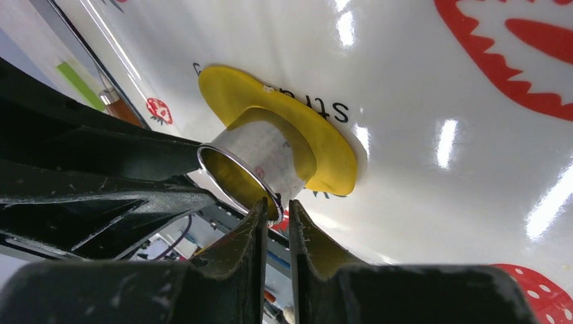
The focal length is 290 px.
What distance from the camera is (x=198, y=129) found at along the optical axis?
254 mm

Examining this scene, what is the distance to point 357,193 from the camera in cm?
16.8

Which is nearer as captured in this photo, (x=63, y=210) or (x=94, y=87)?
(x=63, y=210)

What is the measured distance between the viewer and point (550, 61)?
0.071 metres

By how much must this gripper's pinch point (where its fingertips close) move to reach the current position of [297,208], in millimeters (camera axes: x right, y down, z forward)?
(9, -1, -23)

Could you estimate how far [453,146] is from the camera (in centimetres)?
10.6

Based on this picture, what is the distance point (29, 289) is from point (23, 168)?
0.438 feet

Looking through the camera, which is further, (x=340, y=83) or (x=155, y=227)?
(x=155, y=227)

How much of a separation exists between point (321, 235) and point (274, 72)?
3.16 inches

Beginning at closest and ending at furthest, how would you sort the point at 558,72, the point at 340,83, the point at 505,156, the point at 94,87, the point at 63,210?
the point at 558,72
the point at 505,156
the point at 340,83
the point at 63,210
the point at 94,87

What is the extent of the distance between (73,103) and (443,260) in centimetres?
22.5

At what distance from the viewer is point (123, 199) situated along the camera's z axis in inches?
5.88

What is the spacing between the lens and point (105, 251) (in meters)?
0.168

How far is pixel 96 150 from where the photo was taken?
0.547ft

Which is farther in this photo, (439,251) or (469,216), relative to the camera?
(439,251)

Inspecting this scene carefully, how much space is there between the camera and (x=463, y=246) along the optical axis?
0.471 feet

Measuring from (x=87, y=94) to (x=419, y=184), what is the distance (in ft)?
1.448

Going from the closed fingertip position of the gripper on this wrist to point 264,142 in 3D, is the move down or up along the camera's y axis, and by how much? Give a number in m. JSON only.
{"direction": "up", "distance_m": 0.031}

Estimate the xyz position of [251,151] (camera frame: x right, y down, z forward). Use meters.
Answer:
(-0.017, -0.006, 0.143)

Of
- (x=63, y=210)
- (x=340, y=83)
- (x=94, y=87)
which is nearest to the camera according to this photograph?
(x=340, y=83)

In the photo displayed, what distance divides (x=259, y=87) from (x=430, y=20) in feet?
0.287

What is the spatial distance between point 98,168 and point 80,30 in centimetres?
16.2

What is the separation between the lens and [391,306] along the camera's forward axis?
0.103 feet

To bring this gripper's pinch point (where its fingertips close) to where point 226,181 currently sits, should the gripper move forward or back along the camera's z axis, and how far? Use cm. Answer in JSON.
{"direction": "forward", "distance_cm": 3.3}

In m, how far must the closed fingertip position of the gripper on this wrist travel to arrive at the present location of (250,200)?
0.038

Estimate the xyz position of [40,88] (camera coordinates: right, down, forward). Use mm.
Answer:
(-130, -40, 152)

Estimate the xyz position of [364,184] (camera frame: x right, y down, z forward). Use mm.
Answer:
(42, 11, 157)
